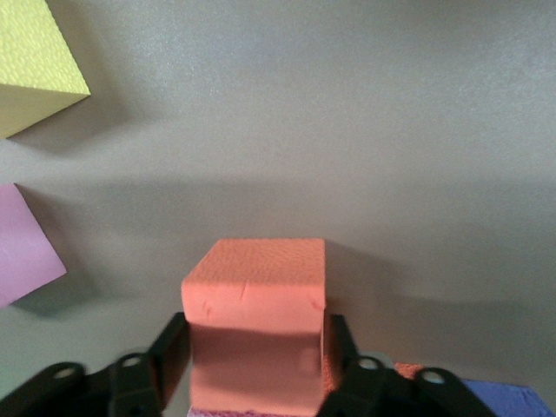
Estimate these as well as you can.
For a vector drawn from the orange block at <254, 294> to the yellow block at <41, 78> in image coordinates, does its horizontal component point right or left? left
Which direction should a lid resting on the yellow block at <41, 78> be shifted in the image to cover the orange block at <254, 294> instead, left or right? right
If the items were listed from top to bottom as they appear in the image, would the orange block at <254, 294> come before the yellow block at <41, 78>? no
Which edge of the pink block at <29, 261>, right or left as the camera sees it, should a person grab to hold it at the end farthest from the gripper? left
